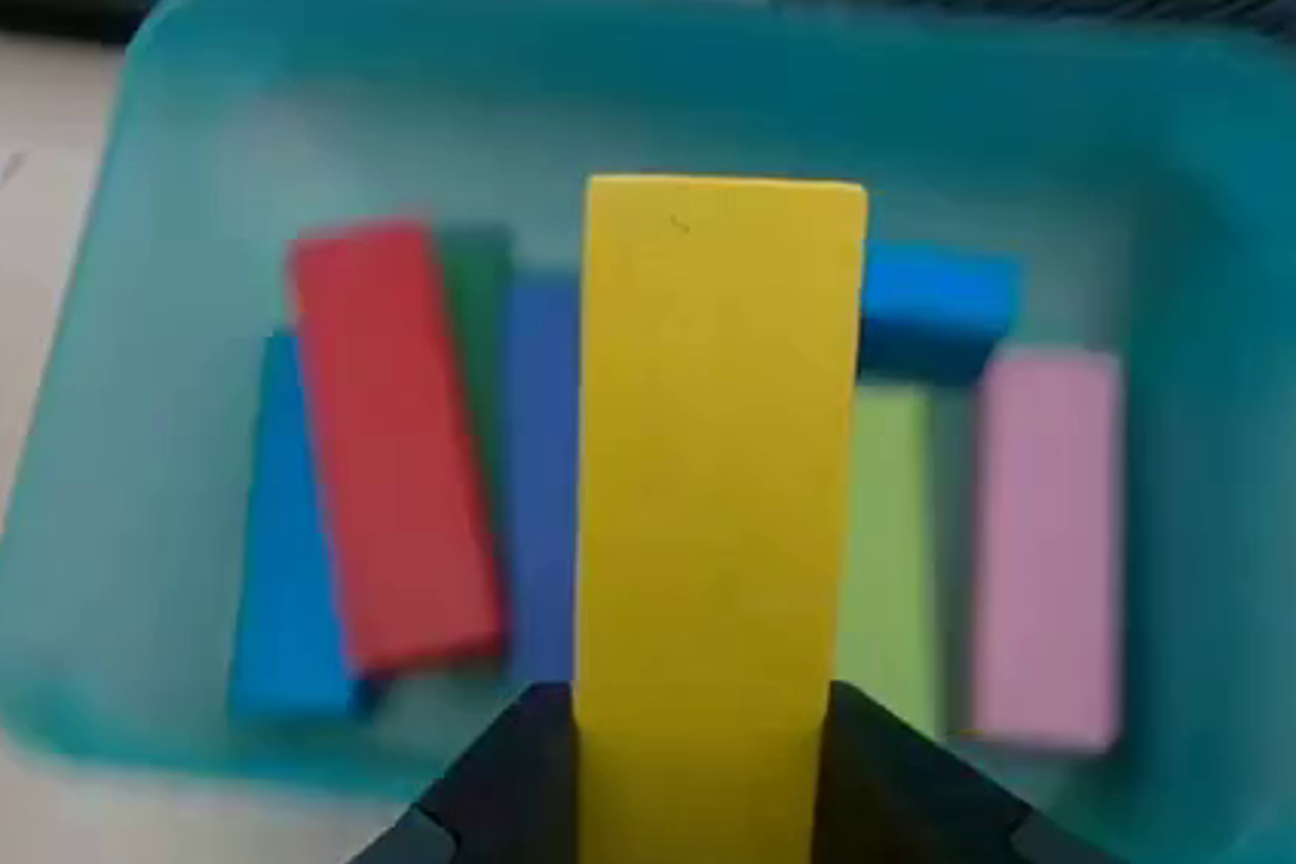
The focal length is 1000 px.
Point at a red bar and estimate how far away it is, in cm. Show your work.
Position in the image: (384, 381)
Edges: (317, 458), (468, 432)
Span in pixels = sqrt((468 - 317)**2 + (458 - 432)**2) = 153 px
Physical span ~ 2.5 cm
Depth = focal length * physical span / span in pixels = 1000 * 2.5 / 153 = 16.3 cm
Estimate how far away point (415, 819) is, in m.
0.073
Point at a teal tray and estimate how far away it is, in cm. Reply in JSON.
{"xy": [1125, 157], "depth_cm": 17.4}
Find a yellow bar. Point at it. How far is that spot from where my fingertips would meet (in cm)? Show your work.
Where the fingertips would meet: pixel (693, 720), depth ~ 10.9 cm
Yellow bar: pixel (724, 255), depth ~ 8.4 cm
Ahead = object depth - fingertip depth = 8.4 - 10.9 = -2.5 cm
Right of the fingertips ~ 0.0 cm
Down from the fingertips ~ -4.3 cm
Distance = sqrt(ahead**2 + right**2 + down**2) = sqrt((-2.5)**2 + 0.0**2 + (-4.3)**2) = 5.0 cm
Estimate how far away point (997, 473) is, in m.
0.186
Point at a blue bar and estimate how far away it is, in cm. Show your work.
Position in the image: (289, 666)
Edges: (292, 335), (292, 712)
Span in pixels = 712 - 335 = 377 px
Physical span ~ 7.4 cm
Depth = focal length * physical span / span in pixels = 1000 * 7.4 / 377 = 19.6 cm
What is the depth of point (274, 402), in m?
0.194
